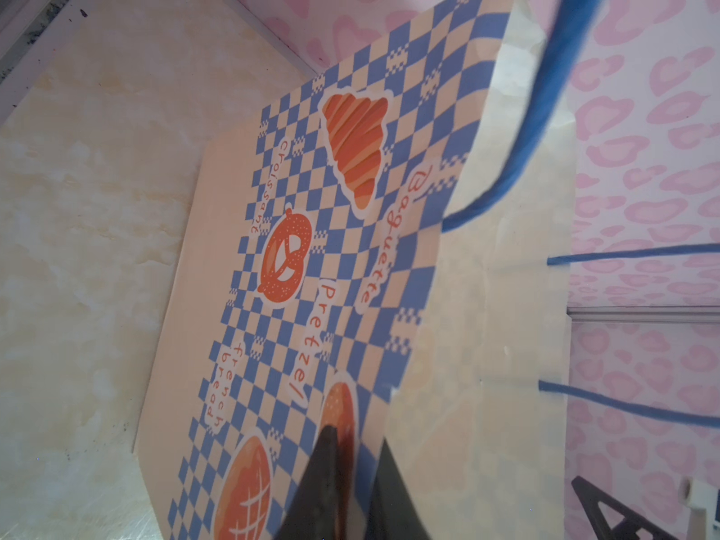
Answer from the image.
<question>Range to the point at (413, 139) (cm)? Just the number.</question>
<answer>10.5</answer>
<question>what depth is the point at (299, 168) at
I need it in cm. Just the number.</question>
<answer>15.9</answer>
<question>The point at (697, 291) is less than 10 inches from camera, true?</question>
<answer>No.</answer>
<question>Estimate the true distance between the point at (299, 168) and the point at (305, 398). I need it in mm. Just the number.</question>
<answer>106</answer>
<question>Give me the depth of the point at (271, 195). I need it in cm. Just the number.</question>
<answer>17.6</answer>
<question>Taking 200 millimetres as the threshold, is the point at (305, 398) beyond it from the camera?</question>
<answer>No.</answer>
